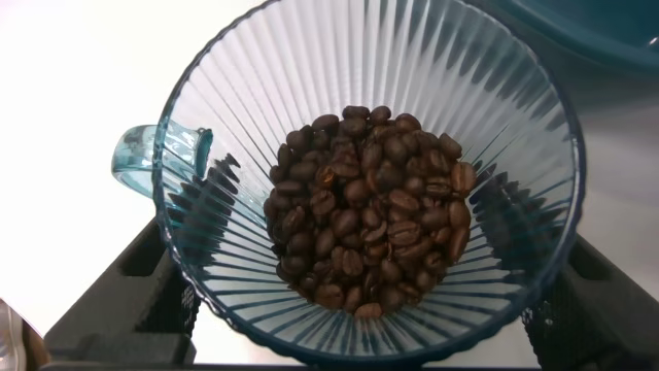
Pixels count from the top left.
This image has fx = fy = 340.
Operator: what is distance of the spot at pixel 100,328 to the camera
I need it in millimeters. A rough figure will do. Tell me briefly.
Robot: 65 mm.
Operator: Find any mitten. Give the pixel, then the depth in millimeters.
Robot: I don't see any mitten in this image.
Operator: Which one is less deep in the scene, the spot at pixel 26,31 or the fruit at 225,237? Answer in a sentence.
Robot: I can't find the fruit in this picture.
